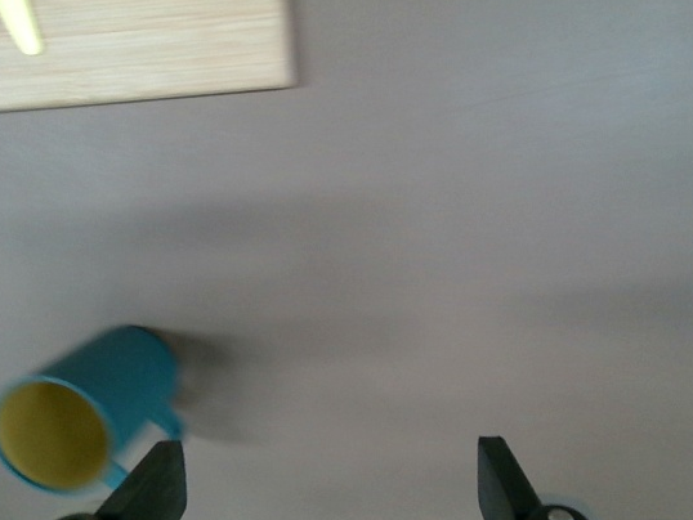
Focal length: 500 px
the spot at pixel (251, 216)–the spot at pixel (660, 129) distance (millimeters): 279
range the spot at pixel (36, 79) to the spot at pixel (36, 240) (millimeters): 116
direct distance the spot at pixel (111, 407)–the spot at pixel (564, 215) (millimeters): 315
